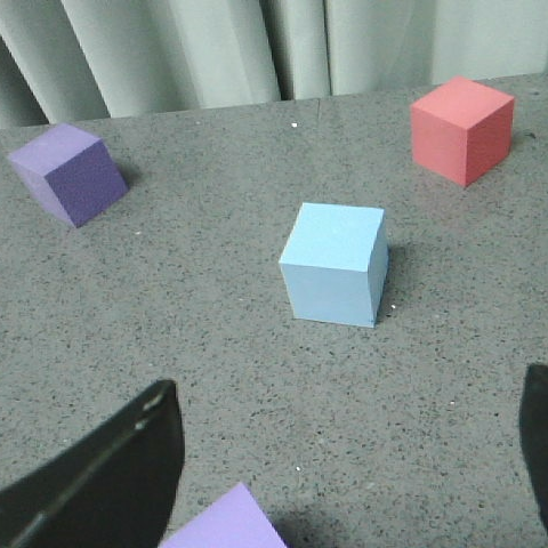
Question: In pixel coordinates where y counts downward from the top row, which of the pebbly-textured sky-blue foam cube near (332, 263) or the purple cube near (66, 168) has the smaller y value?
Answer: the purple cube

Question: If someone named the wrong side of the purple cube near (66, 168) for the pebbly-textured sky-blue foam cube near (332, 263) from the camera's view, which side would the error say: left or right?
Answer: left

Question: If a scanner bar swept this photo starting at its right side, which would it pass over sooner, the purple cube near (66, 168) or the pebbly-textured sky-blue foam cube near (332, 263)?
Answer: the pebbly-textured sky-blue foam cube

